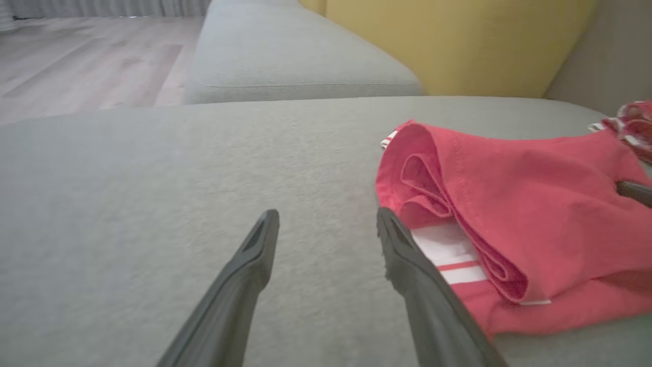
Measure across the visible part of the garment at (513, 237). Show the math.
Physical span ≈ 11.5 cm
Edge pixels: (513, 139), (513, 332)
Apparent span = 332 − 139 = 193 px
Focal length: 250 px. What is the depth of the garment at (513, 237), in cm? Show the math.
Distance = focal length × physical span ÷ apparent span = 250 × 11.5 ÷ 193 = 14.9 cm
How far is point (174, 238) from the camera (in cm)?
15.5
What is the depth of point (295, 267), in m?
0.148
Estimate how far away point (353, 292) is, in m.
0.141
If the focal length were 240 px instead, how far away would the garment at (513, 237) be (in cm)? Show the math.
Distance = focal length × physical span ÷ apparent span = 240 × 11.5 ÷ 193 = 14.3 cm
